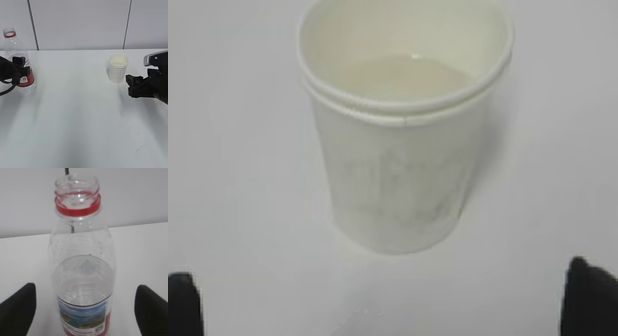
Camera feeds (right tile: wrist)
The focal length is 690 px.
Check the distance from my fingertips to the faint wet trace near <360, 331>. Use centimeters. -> Looks like 13.6 centimeters.
